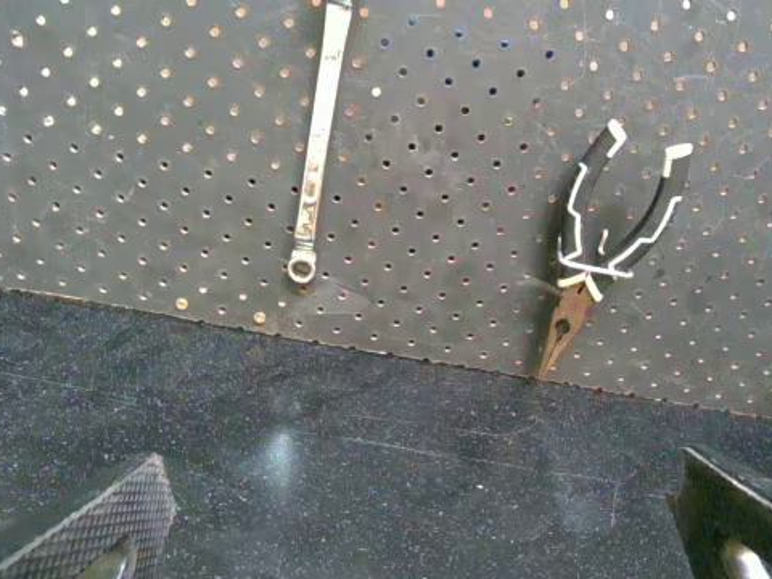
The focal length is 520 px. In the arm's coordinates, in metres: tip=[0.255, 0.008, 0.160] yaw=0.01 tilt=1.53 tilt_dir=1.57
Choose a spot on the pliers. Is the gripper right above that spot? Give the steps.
Pliers: pixel (597, 264)
Going straight down, the gripper lands: below the image
Gap right in the image ≈ 0.111 m
Gap up in the image ≈ 0.225 m
Image right, in the arm's axes = (cos(yaw), sin(yaw)) = (cos(0.01), sin(0.01)) = (1.000, 0.010)
Image up, in the arm's axes = (-sin(yaw), cos(yaw)) = (-0.010, 1.000)
Move = gap right × image right + gap up × image up = 0.111 × (1.000, 0.010) + 0.225 × (-0.010, 1.000) = (0.109, 0.226) m
Goal = tip + move = (0.255, 0.008) + (0.109, 0.226) = (0.364, 0.234) m
Distance to move = √(0.109² + 0.226²) = 0.251 m
Lined up (within 0.02 m)? 0.251 ≥ 0.02, so no
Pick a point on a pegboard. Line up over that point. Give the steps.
Pegboard: pixel (106, 118)
Going straight down, the gripper lands: below the image
Gap right in the image ≈ -0.189 m
Gap up in the image ≈ 0.228 m
Image right, in the arm's axes = (cos(yaw), sin(yaw)) = (cos(0.01), sin(0.01)) = (1.000, 0.010)
Image up, in the arm's axes = (-sin(yaw), cos(yaw)) = (-0.010, 1.000)
Move = gap right × image right + gap up × image up = -0.189 × (1.000, 0.010) + 0.228 × (-0.010, 1.000) = (-0.191, 0.226) m
Goal = tip + move = (0.255, 0.008) + (-0.191, 0.226) = (0.064, 0.234) m
Distance to move = √((-0.191)² + 0.226²) = 0.296 m
Lined up before moving (within 0.02 m)? 0.296 ≥ 0.02, so no
